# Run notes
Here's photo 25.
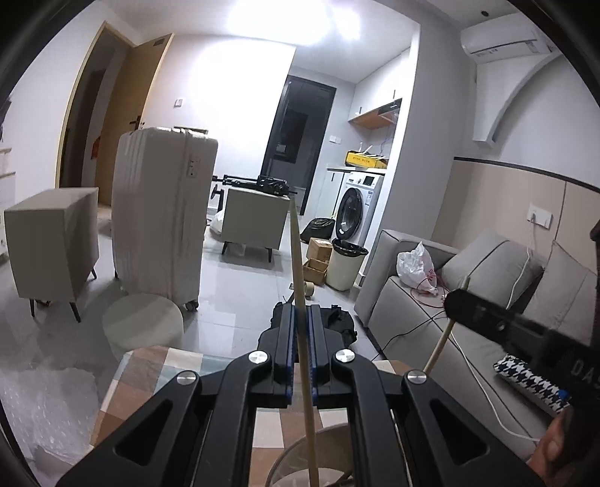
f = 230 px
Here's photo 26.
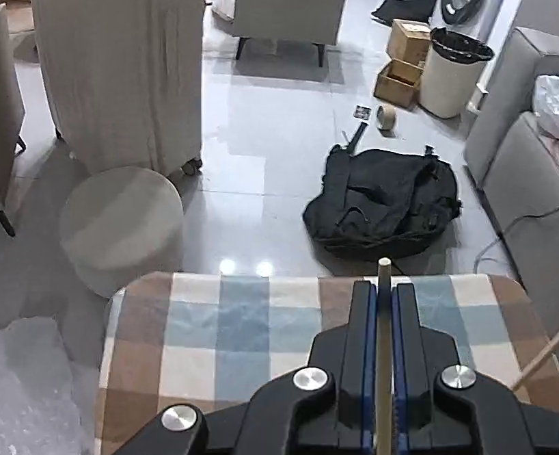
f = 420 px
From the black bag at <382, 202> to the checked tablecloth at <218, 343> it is 2.2 feet.
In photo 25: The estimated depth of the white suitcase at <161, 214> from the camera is 2.1 feet.
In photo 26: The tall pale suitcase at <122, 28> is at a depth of 2.3 feet.
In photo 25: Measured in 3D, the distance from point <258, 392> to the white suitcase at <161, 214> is 2.5 feet.
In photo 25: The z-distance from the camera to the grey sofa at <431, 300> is 2.6 feet.
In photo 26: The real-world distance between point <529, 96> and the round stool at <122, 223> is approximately 3.3 feet.
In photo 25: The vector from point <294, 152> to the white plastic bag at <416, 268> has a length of 9.2 feet.
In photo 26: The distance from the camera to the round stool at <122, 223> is 2.6 feet.
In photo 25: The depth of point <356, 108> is 8.8 feet.
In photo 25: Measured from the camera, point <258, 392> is 0.2 feet away.
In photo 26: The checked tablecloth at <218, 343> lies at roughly 1.6 feet from the camera.
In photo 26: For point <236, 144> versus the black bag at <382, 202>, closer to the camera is the black bag at <382, 202>.
